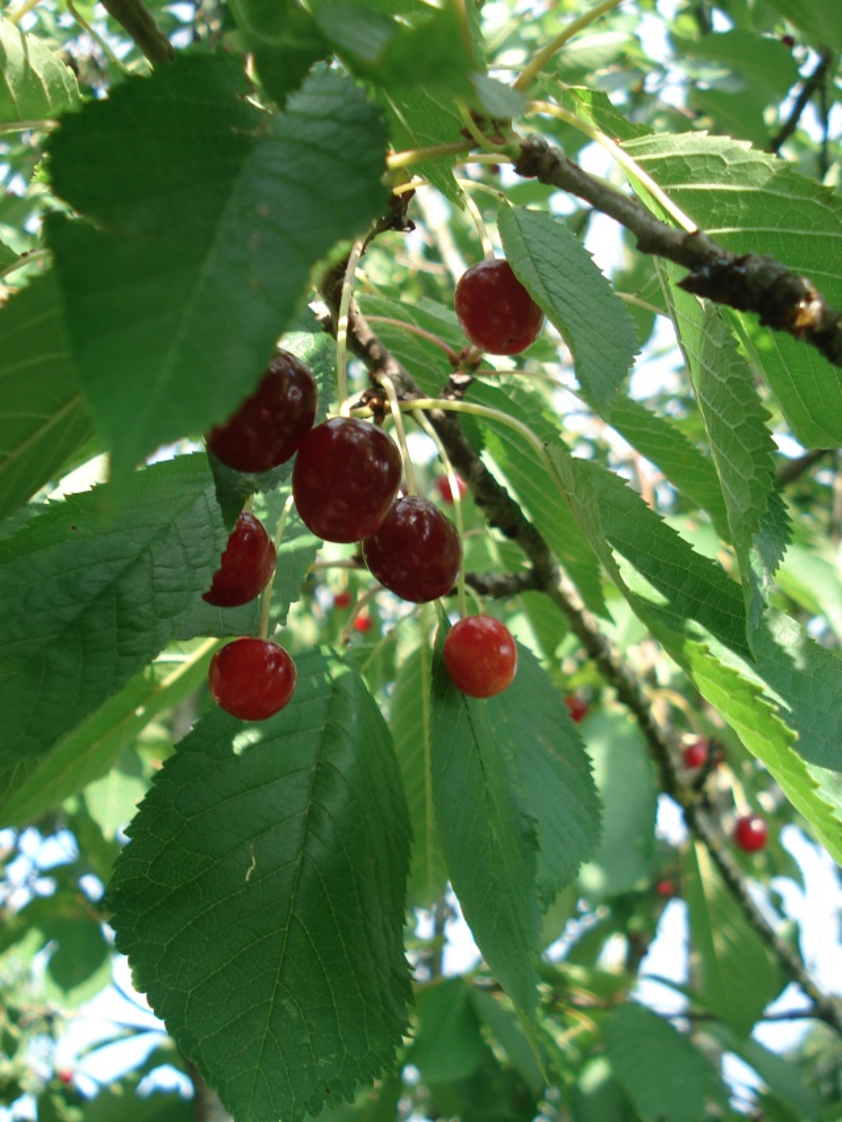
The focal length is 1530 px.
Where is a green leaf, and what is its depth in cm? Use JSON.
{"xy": [201, 225], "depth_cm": 18.7}
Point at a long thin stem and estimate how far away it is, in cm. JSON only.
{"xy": [620, 161], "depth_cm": 26.1}
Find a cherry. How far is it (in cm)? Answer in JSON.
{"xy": [345, 479], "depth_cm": 23.5}
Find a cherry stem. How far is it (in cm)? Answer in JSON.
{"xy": [454, 505], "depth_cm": 29.2}
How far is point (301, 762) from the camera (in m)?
0.297
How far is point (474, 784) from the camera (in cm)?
27.6
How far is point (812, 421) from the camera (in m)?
0.273
